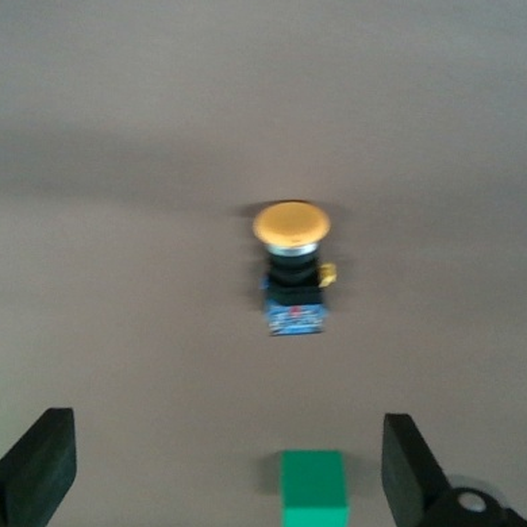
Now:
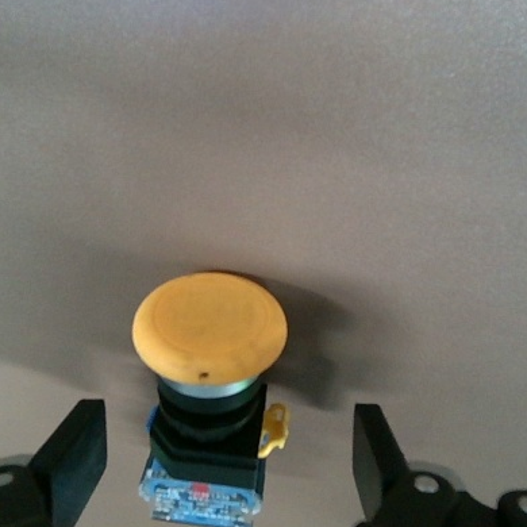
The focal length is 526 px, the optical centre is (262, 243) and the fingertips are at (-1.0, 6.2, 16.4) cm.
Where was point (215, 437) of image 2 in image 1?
[300, 278]
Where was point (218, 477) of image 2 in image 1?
[303, 300]
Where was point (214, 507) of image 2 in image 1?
[302, 320]
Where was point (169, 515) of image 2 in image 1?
[280, 331]
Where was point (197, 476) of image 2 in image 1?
[293, 302]
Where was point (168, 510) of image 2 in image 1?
[279, 327]
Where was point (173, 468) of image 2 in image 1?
[280, 299]
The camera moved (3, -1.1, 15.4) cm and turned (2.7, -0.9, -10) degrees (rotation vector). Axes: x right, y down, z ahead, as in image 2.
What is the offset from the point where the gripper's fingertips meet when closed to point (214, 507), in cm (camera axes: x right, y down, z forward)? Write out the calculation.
Same point in image 1: (302, 320)
Lens distortion: small
Corrected for the turn = (302, 320) rotated by (-2.7, 0.9, 10) degrees = (294, 352)
Shift in y = 352 - 507 = -155 px
Pixels from centre = 352 - 243 = 109 px
Depth = (focal length * move down - pixels from centre * move ahead) / shift = (526 * (-1.1) - 109 * 15.4) / (-155) = (-578.6 - 1678.6) / (-155) = -2257.2 / (-155) = 14.6 cm
Right of the camera = (x - centre x) * depth / focal length = (214 - 262) * 14.6 / 526 = -1.3 cm
Down from the camera = (y - centre y) * depth / focal length = (507 - 243) * 14.6 / 526 = 7.3 cm
Offset = (right, down, depth) - fingertips = (-1.3, 7.3, 14.6) - (-1.0, 6.2, 16.4) = (-0.3, 1.1, -1.8) cm
Between the fingers? yes
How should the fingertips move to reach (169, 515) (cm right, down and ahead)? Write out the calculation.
Same point in image 1: (280, 331)
Lens distortion: small
Corrected for the turn = (280, 331) rotated by (-2.7, 0.9, 10) degrees = (271, 359)
Shift in y = 359 - 515 = -156 px
Pixels from centre = 359 - 243 = 116 px
Depth = (focal length * move down - pixels from centre * move ahead) / shift = (526 * (-1.1) - 116 * 15.4) / (-156) = (-578.6 - 1786.4) / (-156) = -2365 / (-156) = 15.2 cm
Right of the camera = (x - centre x) * depth / focal length = (169 - 262) * 15.2 / 526 = -2.7 cm
Down from the camera = (y - centre y) * depth / focal length = (515 - 243) * 15.2 / 526 = 7.9 cm
Offset = (right, down, depth) - fingertips = (-2.7, 7.9, 15.2) - (-1.0, 6.2, 16.4) = (-1.7, 1.7, -1.2) cm
Between the fingers? maybe
